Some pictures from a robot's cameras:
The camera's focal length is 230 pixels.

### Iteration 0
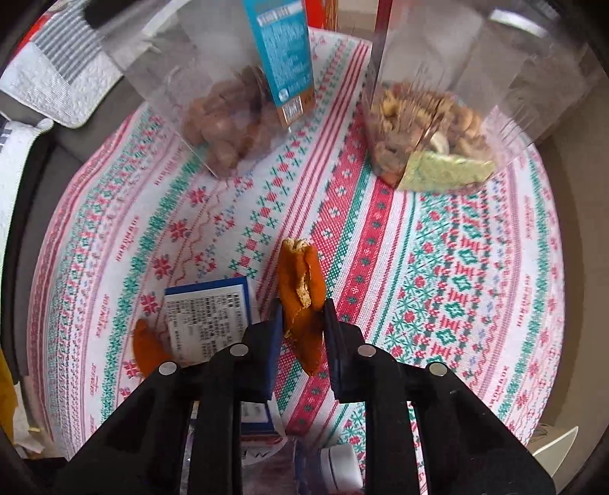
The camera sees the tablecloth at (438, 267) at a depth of 13.2 cm.
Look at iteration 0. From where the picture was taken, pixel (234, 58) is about 7.2 cm away.
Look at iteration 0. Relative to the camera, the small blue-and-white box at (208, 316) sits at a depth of 11.7 cm.

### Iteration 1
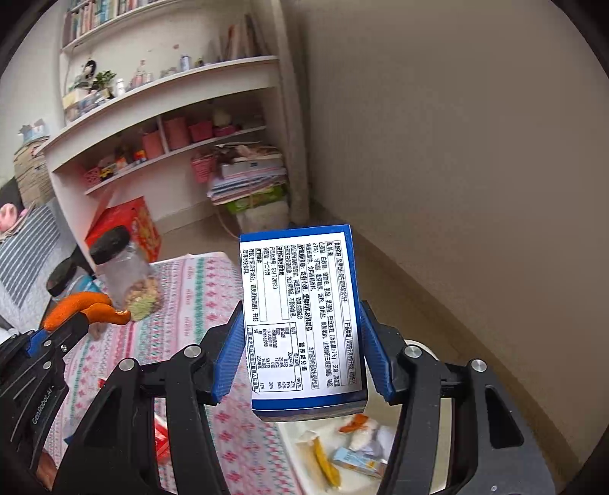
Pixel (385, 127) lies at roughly 53.0 cm from the camera.

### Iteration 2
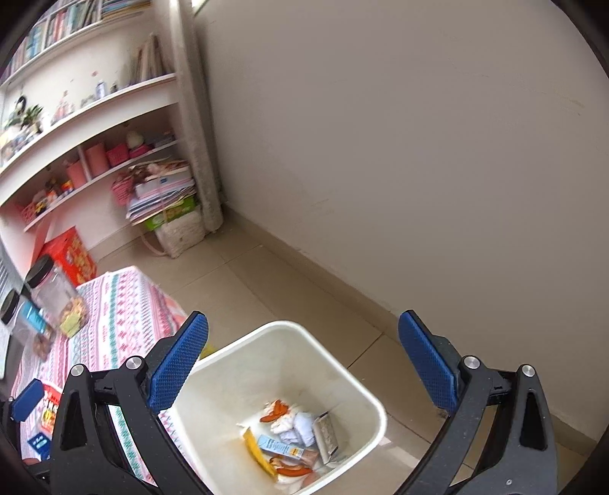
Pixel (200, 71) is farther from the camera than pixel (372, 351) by 11.8 cm.
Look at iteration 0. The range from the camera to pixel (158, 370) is 6.2 cm.
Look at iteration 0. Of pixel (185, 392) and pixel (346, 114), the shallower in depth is pixel (185, 392).

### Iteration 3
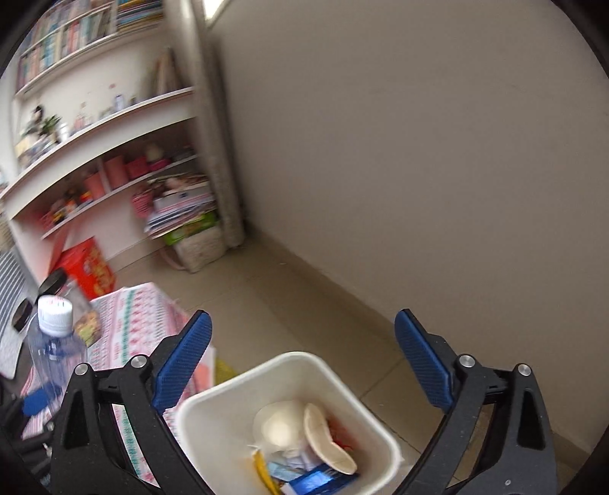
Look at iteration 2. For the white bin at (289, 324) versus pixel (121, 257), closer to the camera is the white bin at (289, 324).
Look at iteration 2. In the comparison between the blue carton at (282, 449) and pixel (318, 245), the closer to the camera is the blue carton at (282, 449).
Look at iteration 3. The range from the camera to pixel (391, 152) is 35.1 cm.
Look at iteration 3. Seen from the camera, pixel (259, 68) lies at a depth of 52.1 cm.
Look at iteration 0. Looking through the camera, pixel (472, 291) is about 12.6 cm away.
